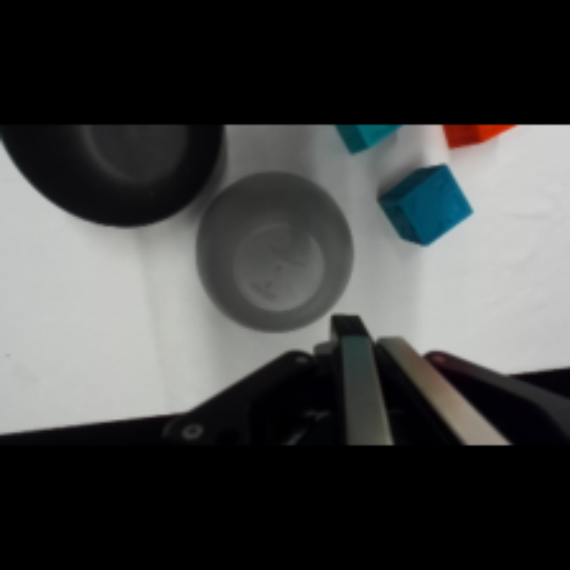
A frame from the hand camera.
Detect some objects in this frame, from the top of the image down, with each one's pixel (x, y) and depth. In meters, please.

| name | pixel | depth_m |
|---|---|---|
| black bowl | [100, 174] | 0.303 |
| blue cube | [428, 204] | 0.299 |
| gray bowl | [276, 253] | 0.286 |

